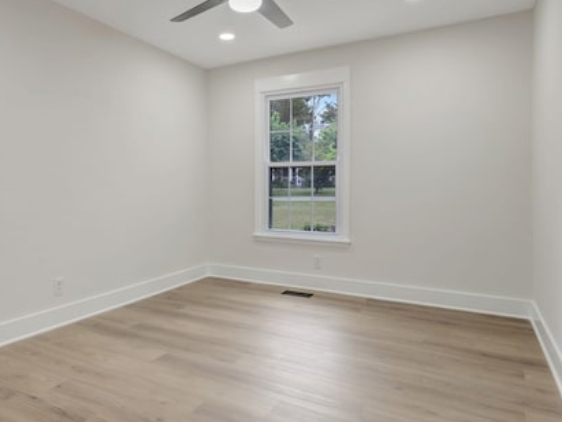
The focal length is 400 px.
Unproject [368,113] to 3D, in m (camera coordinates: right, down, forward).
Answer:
(0.88, -1.01, 4.26)

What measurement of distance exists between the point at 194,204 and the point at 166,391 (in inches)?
112

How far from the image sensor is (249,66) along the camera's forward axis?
15.5ft

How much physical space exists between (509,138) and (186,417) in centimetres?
345

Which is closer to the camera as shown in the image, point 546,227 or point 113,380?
point 113,380

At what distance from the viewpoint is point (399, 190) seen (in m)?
4.21

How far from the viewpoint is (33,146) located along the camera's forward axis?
9.46 feet

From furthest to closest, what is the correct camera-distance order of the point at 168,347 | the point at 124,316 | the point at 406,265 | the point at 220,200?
1. the point at 220,200
2. the point at 406,265
3. the point at 124,316
4. the point at 168,347

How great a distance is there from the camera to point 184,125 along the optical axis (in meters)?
4.62

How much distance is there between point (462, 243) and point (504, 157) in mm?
848

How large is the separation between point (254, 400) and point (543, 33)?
3.21 metres

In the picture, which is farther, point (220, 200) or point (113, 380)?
point (220, 200)

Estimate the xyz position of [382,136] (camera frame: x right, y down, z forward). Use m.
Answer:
(1.00, -0.76, 4.22)

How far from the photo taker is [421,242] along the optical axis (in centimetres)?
415

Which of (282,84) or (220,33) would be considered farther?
(282,84)

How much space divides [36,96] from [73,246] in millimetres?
1270

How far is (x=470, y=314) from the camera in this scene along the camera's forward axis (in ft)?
12.8

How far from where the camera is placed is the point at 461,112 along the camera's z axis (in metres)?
3.93

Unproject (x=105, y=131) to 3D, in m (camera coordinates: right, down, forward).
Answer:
(-1.64, -0.74, 3.53)

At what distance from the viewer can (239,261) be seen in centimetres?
497

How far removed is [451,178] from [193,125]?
283 centimetres

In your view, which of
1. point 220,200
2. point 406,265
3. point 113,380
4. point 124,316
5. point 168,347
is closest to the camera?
point 113,380

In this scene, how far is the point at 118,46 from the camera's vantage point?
11.9ft
